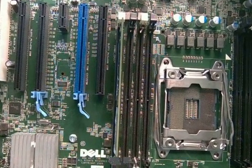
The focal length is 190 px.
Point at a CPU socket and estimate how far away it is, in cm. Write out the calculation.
Location: (192, 107)
Edge pixels: (192, 149), (195, 68)
Span in the image = sqrt((195 - 192)^2 + (149 - 68)^2) = 81 px
Actual span ≈ 8.4 cm
Distance from the camera = focal length * actual span / span in the image = 190 * 8.4 / 81 = 19.7 cm
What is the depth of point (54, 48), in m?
0.20
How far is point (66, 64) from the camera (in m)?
0.20
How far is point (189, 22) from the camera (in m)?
0.19
